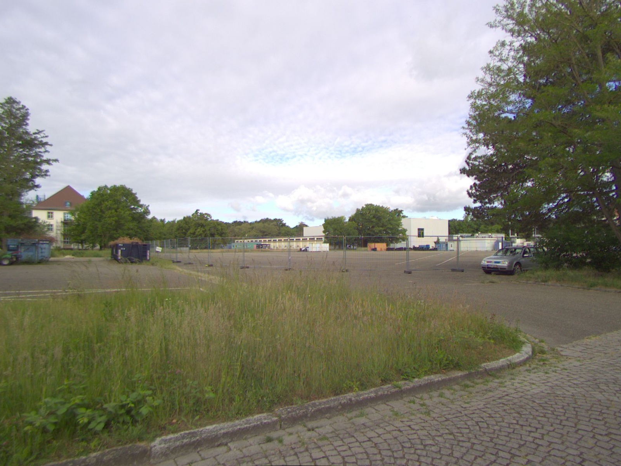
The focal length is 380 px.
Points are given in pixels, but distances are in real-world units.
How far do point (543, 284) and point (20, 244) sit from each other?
31631 mm

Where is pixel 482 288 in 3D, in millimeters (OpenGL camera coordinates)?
(5710, -1775, -12912)

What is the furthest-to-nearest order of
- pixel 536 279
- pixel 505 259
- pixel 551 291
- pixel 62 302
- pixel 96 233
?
pixel 96 233 > pixel 505 259 > pixel 536 279 > pixel 551 291 > pixel 62 302

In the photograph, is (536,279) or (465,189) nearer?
(536,279)

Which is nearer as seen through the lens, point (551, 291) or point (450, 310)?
point (450, 310)

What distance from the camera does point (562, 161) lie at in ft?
46.3

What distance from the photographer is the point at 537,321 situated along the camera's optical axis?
309 inches

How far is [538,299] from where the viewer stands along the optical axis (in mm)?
10526

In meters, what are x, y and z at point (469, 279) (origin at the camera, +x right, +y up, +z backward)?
(6.88, -1.94, -16.83)

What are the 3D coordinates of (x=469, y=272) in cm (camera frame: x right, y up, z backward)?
(807, -193, -1974)

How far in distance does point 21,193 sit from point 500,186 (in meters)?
34.5

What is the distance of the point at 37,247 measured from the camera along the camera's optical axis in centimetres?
2699

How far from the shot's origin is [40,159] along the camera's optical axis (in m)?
74.4

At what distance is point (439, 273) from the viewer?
19.0 meters

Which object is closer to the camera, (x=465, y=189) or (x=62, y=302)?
(x=62, y=302)

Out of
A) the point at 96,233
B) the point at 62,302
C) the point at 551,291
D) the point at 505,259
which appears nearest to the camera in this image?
the point at 62,302

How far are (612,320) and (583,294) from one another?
4.13 meters

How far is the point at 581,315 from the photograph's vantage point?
843 centimetres

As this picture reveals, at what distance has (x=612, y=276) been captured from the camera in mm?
14971

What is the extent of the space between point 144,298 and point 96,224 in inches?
2942

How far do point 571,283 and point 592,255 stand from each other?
3762mm

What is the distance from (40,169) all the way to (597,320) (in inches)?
3627

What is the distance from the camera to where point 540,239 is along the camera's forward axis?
18.0 meters
